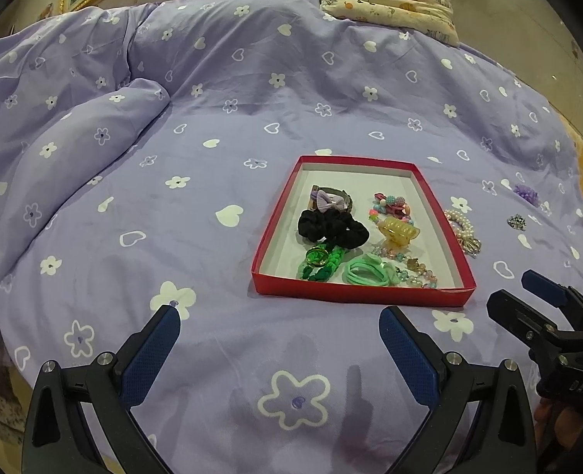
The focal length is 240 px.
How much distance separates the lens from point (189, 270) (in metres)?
0.225

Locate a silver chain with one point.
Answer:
(517, 222)

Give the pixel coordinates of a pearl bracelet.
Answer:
[463, 226]

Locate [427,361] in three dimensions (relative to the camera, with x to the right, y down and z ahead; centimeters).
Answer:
(5.1, 4.5, 6.9)

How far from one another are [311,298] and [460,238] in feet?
0.749

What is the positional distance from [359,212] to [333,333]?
203 mm

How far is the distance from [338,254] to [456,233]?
0.589ft

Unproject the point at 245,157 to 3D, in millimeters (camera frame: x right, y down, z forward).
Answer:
(-86, -151, 431)

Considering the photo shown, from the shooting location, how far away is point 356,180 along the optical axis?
15.25 inches

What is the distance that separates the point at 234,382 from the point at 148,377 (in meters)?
0.077

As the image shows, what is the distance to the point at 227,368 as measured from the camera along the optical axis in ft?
0.450

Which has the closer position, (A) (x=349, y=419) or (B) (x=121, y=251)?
(A) (x=349, y=419)

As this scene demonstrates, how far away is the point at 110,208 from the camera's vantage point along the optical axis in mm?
311

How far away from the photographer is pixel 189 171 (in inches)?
15.61

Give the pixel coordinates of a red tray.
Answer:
(360,292)

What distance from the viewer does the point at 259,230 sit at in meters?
0.286

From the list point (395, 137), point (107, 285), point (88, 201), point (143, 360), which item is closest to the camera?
point (143, 360)

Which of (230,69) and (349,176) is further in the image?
(230,69)

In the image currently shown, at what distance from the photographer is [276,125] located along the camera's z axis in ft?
1.687

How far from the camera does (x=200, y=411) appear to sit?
11.5cm
